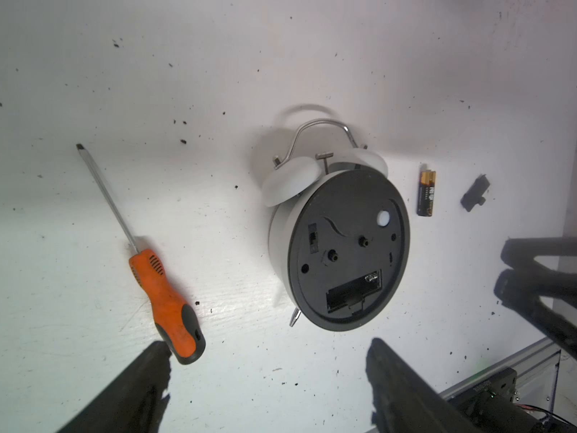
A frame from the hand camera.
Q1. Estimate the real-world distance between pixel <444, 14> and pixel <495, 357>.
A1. 19.7 inches

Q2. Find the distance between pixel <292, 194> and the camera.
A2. 6.6 inches

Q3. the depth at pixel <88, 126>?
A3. 5.7 inches

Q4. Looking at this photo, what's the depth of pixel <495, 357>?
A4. 17.6 inches

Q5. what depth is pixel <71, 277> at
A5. 5.9 inches

